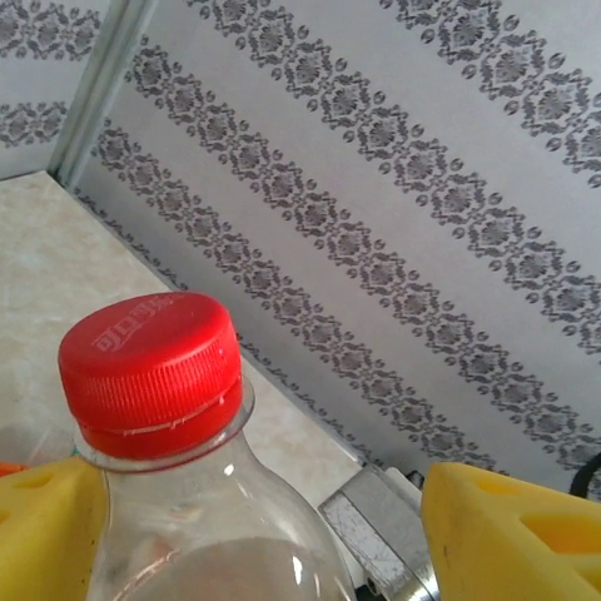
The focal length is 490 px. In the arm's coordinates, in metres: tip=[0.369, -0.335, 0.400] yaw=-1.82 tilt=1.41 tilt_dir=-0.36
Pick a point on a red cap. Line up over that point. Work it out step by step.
Red cap: at (150, 369)
Going straight down, the gripper lands at: (254, 493)
Offset right in the image: about -0.032 m
Offset up in the image: about 0.002 m
Image right, in the arm's axes = (cos(yaw), sin(yaw)) = (cos(-1.82), sin(-1.82)) = (-0.247, -0.969)
Image up, in the arm's axes = (-sin(yaw), cos(yaw)) = (0.969, -0.247)
Move = offset right * image right + offset up * image up = -0.032 * (-0.247, -0.969) + 0.002 * (0.969, -0.247) = (0.010, 0.031) m
New position = tip + move = (0.369, -0.335) + (0.010, 0.031) = (0.379, -0.304) m
Length of the move = sqrt(0.010^2 + 0.031^2) = 0.033 m
Already lined up (within 0.02 m)? 0.033 >= 0.02, so no
